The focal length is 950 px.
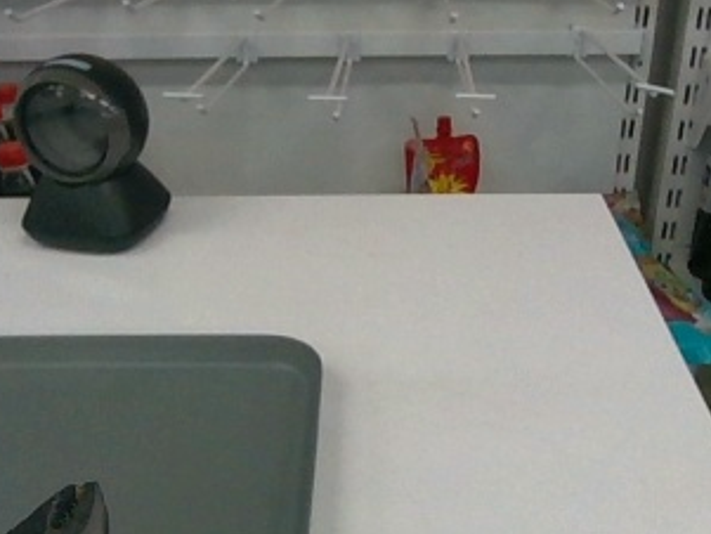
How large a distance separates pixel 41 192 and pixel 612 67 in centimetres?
75.6

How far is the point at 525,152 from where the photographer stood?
123.5cm

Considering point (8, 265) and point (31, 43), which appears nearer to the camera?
point (8, 265)

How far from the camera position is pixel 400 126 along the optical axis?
1.212 metres

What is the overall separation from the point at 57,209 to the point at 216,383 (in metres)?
0.229

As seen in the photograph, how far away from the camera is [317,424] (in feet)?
1.626

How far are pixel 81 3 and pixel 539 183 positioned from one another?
2.003 ft

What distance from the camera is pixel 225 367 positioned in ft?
1.840

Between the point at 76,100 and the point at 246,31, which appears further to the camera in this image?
the point at 246,31

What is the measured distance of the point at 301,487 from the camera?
46.5cm

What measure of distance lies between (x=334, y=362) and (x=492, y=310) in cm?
11.9

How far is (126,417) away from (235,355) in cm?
7.4

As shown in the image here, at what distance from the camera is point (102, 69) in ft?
2.187

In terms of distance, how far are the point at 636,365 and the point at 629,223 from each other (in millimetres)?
650

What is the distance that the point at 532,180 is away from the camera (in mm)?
1253

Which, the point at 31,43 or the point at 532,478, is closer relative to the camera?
the point at 532,478

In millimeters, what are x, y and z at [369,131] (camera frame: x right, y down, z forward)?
(19, -172, 1216)

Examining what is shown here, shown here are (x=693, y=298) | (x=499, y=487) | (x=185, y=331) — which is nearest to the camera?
(x=499, y=487)

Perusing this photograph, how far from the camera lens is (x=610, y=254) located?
69.0cm

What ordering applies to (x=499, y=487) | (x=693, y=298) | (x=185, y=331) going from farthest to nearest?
(x=693, y=298)
(x=185, y=331)
(x=499, y=487)

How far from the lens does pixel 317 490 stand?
0.471m

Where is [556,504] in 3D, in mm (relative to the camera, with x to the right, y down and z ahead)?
(99, 117, 461)

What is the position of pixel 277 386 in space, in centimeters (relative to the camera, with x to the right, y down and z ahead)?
(-4.4, 6.8, 54.3)
